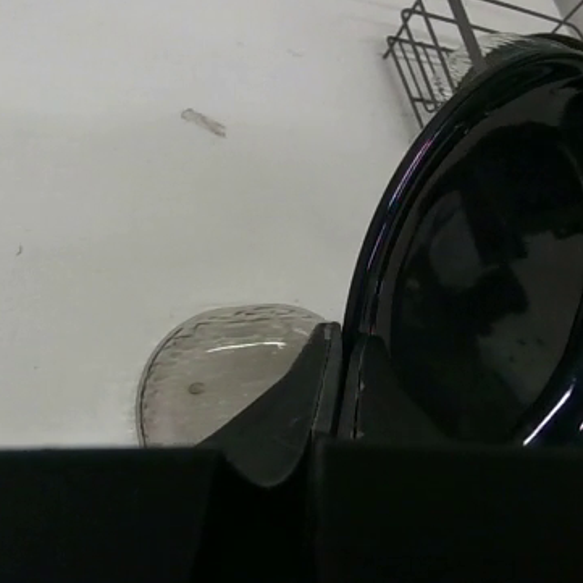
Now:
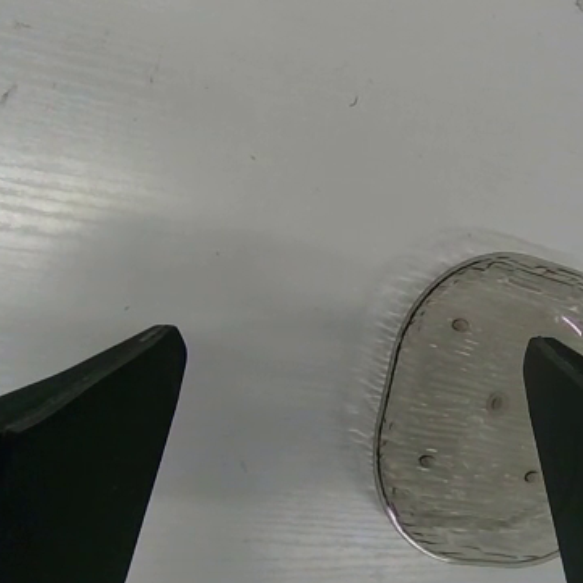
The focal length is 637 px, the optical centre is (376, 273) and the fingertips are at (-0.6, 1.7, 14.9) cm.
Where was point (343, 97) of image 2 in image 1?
[7, 250]
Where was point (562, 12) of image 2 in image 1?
[173, 127]
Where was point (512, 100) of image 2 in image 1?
[160, 202]
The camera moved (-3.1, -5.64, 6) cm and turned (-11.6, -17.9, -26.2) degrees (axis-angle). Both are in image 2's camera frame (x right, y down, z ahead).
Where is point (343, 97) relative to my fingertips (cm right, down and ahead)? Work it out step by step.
Match in image 1: (7, 250)
Lens distortion: small
Corrected for the turn = (7, 250) rotated by (11.6, 17.9, 26.2) degrees = (293, 22)
Parallax in y = 22 - 97 = -75 px
Pixels from centre = 22 - 273 = -251 px
Depth = (focal length × move down - pixels from centre × move ahead) / parallax = (637 × (-5.64) - (-251) × 6) / (-75) = (-3592.68 - (-1506)) / (-75) = -2086.68 / (-75) = 27.8 cm
Right of the camera = (x - centre x) × depth / focal length = (343 - 376) × 27.8 / 637 = -1.4 cm
Down from the camera = (y - centre y) × depth / focal length = (97 - 273) × 27.8 / 637 = -7.7 cm
From the fingertips = (right, down, depth) - fingertips = (-1.4, -7.7, 27.8) - (-0.6, 1.7, 14.9) = (-0.8, -9.4, 12.9) cm
Is that point where the fingertips would close? no
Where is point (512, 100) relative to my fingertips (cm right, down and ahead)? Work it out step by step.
Match in image 1: (160, 202)
Lens distortion: small
Corrected for the turn = (160, 202) rotated by (11.6, 17.9, 26.2) degrees = (438, 31)
Parallax in x = 438 - 512 = -74 px
Pixels from centre = 438 - 376 = 62 px
Depth = (focal length × move right - pixels from centre × move ahead) / parallax = (637 × (-3.1) - 62 × 6) / (-74) = (-1974.7 - 372) / (-74) = -2346.7 / (-74) = 31.7 cm
Right of the camera = (x - centre x) × depth / focal length = (512 - 376) × 31.7 / 637 = 6.8 cm
Down from the camera = (y - centre y) × depth / focal length = (100 - 273) × 31.7 / 637 = -8.6 cm
From the fingertips = (right, down, depth) - fingertips = (6.8, -8.6, 31.7) - (-0.6, 1.7, 14.9) = (7.4, -10.3, 16.8) cm
Is that point where the fingertips would close? no
